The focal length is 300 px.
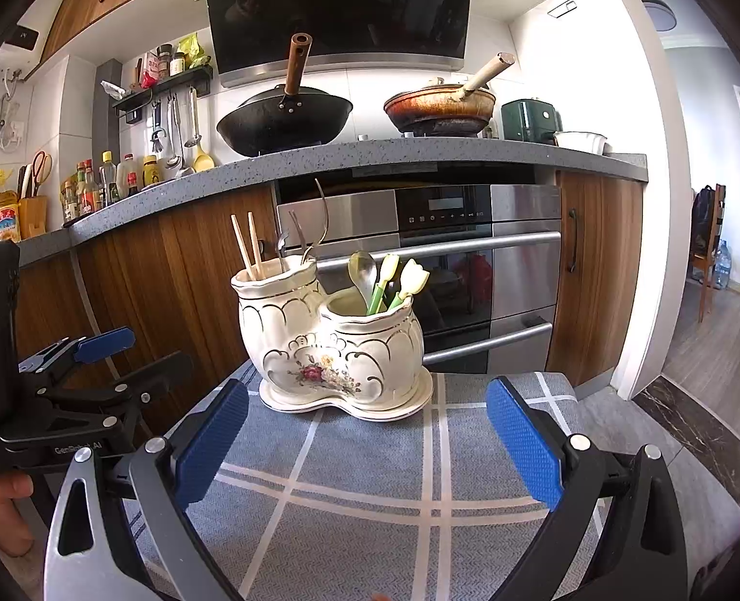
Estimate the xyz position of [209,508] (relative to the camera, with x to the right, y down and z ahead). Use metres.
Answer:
(-0.135, 0.177, 0.179)

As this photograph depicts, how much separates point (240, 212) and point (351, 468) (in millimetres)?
417

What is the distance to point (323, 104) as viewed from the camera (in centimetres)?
56.0

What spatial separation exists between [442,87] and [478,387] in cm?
67.5

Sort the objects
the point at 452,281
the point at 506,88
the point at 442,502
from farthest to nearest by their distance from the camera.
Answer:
the point at 506,88 → the point at 452,281 → the point at 442,502

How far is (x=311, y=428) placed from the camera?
0.904ft

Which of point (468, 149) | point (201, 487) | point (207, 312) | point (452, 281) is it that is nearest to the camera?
point (201, 487)

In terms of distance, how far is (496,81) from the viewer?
92.0cm

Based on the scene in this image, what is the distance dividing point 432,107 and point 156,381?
758 millimetres

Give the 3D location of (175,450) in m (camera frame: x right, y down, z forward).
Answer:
(-0.056, 0.043, 0.064)

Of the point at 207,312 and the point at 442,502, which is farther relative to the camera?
the point at 207,312

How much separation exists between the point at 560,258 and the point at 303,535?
706mm

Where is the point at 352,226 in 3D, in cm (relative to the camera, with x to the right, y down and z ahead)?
(-2.9, -12.6, 49.2)

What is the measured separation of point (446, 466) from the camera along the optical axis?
21.4 centimetres

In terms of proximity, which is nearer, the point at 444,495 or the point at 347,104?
the point at 444,495

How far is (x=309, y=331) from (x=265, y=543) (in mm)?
183

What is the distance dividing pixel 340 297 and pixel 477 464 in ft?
0.643

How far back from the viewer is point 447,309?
0.580 meters

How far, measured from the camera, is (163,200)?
0.385 m

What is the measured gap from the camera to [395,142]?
42.8 centimetres

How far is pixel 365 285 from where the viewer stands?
0.286m

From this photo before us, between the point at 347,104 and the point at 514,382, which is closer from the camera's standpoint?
the point at 514,382

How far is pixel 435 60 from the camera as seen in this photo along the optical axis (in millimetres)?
819
